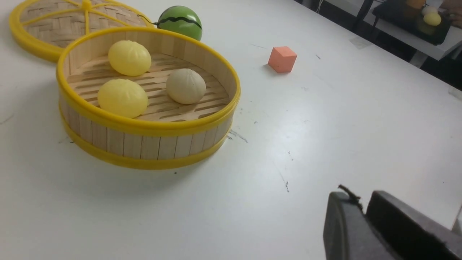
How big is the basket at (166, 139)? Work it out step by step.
True size ≈ 20.1 cm
Edge pixels: (59, 98), (239, 98)
Apparent size = 239 - 59 = 180 px
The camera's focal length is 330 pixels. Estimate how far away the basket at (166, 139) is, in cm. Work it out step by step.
Distance from the camera = focal length × true size / apparent size = 330 × 20.1 / 180 = 36.9 cm
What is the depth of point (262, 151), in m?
0.436
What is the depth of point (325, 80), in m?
0.636
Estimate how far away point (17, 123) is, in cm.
37.0
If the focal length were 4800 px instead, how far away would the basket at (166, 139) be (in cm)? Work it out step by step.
Distance from the camera = focal length × true size / apparent size = 4800 × 20.1 / 180 = 536.0 cm
